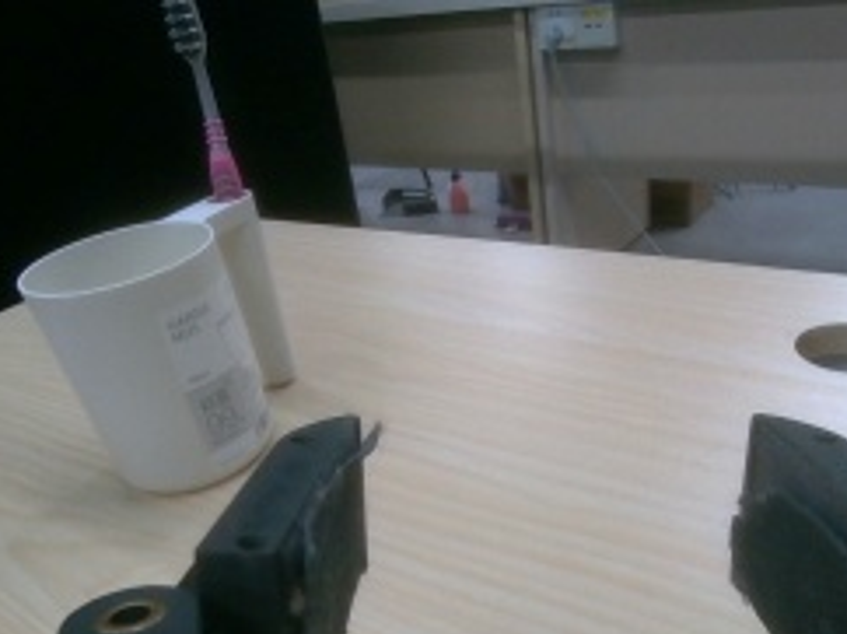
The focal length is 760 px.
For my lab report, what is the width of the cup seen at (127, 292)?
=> 0.069m
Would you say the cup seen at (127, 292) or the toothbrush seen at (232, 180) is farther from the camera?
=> the toothbrush
